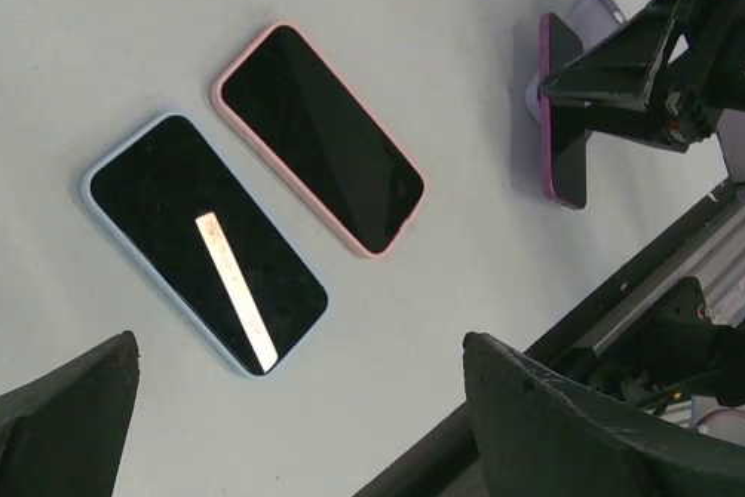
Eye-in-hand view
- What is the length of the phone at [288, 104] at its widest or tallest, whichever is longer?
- 150 mm
